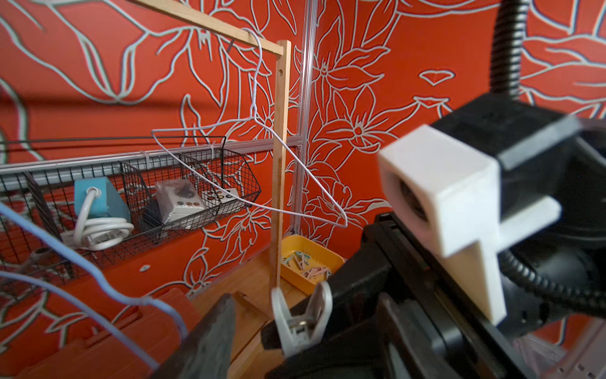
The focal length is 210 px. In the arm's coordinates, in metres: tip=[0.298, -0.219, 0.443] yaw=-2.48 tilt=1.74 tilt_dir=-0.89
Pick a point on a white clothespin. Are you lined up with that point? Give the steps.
White clothespin: at (301, 329)
Where the gripper would land if lowered straight down: (304, 342)
Offset right in the picture ≈ -0.001 m
Offset up in the picture ≈ 0.006 m
Picture right, in the arm's axes = (cos(yaw), sin(yaw)) = (cos(-2.48), sin(-2.48)) = (-0.789, -0.614)
Picture up, in the arm's axes = (-sin(yaw), cos(yaw)) = (0.614, -0.789)
Move = offset right * picture right + offset up * picture up = -0.001 * (-0.789, -0.614) + 0.006 * (0.614, -0.789) = (0.004, -0.004) m
New position = tip + move = (0.298, -0.219) + (0.004, -0.004) = (0.302, -0.223) m
Length of the move = sqrt(0.004^2 + (-0.004)^2) = 0.006 m
Lined up (within 0.02 m)? 0.006 < 0.02, so yes
